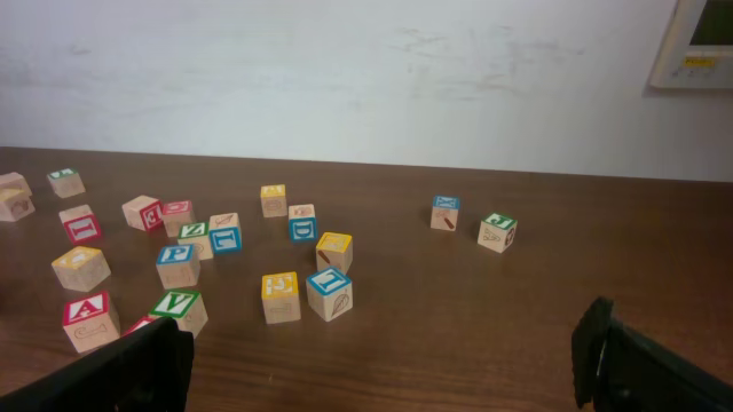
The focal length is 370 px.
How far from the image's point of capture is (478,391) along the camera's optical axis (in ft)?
0.886

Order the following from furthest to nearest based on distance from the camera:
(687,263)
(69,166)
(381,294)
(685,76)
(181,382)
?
(69,166), (685,76), (687,263), (381,294), (181,382)

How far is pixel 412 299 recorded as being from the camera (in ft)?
1.157

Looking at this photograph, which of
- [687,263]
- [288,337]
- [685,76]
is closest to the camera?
[288,337]

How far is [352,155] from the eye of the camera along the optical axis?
63.6 cm

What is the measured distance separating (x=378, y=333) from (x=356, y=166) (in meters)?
0.359

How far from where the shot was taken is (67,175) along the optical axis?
521mm

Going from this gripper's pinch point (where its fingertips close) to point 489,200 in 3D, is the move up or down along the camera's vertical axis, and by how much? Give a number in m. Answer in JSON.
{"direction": "up", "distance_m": 0.040}

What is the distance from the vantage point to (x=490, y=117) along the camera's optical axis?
57.8cm

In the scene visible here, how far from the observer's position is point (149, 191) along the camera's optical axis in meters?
0.543

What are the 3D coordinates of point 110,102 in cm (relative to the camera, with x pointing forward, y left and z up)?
(63.8, 43.8, 17.7)

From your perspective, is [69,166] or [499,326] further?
[69,166]

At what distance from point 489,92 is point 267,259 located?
40.4cm

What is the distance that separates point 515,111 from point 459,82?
0.323 feet

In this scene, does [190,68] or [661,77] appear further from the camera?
[190,68]

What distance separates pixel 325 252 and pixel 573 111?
0.444m

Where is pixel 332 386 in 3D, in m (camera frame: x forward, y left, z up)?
(0.273, 0.023, -0.134)

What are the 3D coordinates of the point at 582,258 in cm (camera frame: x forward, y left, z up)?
(41.0, -24.3, -5.9)

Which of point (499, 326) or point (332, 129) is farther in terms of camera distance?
point (332, 129)

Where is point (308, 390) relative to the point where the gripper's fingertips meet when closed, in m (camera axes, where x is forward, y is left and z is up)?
(0.176, 0.040, -0.101)

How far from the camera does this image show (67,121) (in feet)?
2.184

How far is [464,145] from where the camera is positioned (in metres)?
0.605

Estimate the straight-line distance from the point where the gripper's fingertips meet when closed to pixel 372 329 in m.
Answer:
0.238

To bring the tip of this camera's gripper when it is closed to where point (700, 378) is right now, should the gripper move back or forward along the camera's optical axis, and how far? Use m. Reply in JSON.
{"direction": "back", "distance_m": 0.033}

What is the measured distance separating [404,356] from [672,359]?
0.248 m

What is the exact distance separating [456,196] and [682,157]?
1.206 feet

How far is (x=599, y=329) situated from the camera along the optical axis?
83 millimetres
